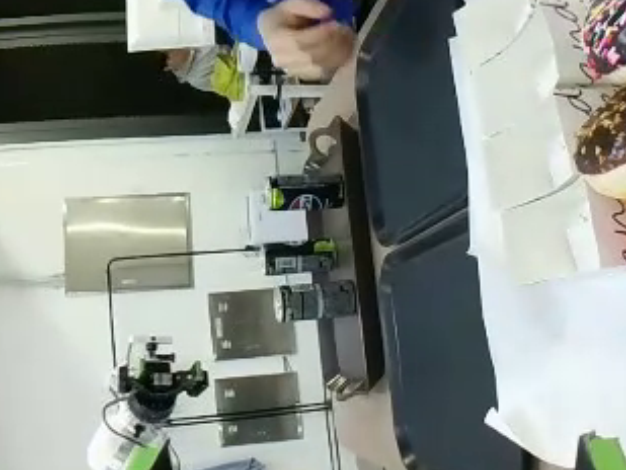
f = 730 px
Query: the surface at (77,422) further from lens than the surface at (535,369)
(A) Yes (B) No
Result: A
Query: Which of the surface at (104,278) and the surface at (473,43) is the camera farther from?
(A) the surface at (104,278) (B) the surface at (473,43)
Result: A
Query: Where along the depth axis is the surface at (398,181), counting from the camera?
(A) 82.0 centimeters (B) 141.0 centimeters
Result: A
